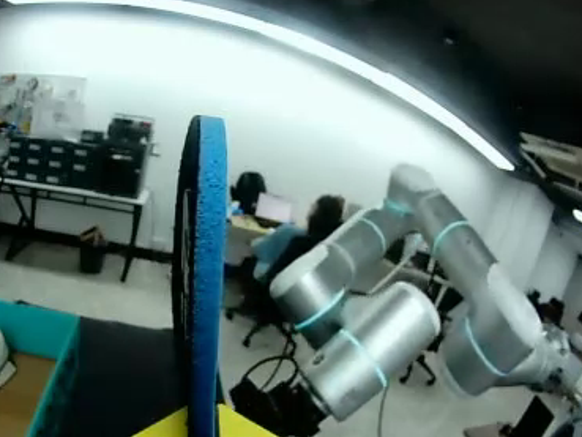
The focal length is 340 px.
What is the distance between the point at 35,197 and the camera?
2.564 metres

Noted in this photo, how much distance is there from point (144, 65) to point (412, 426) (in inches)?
145.43

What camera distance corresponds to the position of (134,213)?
9.358 ft

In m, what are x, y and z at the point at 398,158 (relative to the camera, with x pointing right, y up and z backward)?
(1.221, 0.696, -3.591)

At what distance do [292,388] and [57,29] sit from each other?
3.543 meters

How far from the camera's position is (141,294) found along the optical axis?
2.471 metres

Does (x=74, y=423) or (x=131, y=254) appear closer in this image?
(x=74, y=423)

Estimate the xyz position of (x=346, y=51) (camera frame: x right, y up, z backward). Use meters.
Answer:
(0.558, 1.473, -2.663)

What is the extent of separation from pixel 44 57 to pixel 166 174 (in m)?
1.749

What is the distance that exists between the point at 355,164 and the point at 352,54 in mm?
1177

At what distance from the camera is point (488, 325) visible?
16.40 inches

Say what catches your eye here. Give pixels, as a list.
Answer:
- blue insole (204,291)

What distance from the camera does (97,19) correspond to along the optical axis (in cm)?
237.7

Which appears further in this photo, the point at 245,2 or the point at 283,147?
the point at 283,147

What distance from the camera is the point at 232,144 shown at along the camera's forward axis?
3.037 meters

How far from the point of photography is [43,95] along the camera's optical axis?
234.7 cm

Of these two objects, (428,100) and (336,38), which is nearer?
(336,38)

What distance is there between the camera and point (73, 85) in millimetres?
2433
